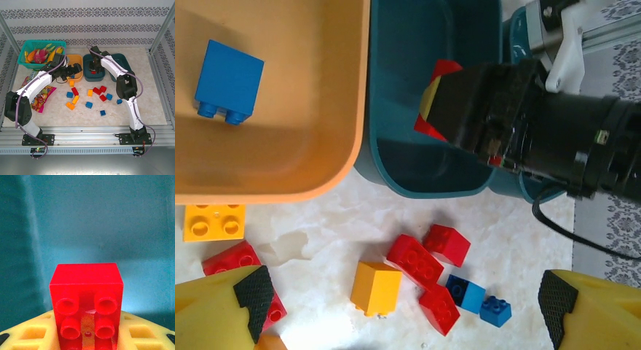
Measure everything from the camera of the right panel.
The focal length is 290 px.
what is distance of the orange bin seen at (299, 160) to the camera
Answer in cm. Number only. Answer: 23.3
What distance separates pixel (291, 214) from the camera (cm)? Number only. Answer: 23.9
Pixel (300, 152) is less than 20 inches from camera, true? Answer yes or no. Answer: Yes
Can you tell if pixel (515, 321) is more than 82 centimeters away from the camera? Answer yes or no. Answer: No
